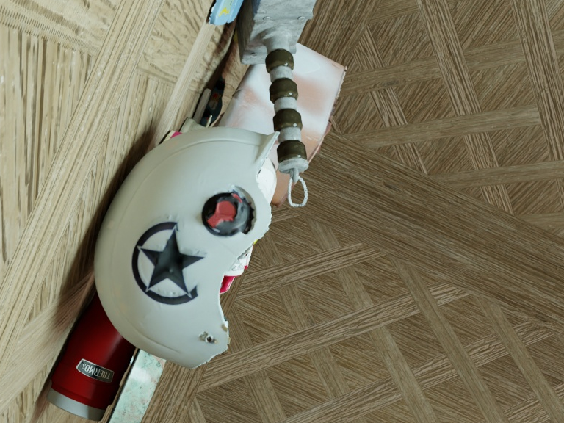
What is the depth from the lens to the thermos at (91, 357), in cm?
88.2
